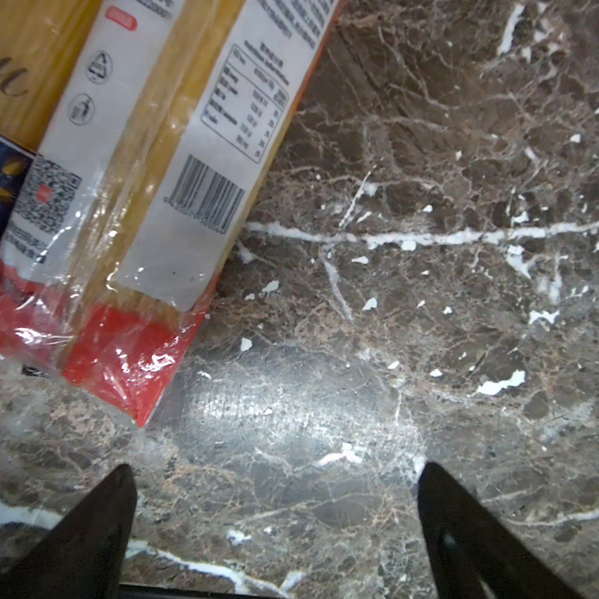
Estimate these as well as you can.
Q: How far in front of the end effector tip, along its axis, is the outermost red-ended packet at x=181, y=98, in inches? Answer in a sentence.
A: It's 2.9 inches.
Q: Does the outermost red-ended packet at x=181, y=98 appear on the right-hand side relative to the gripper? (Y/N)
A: N
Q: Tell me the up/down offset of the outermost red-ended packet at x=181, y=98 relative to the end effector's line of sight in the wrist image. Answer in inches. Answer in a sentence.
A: Moving 3.6 inches up aligns it.
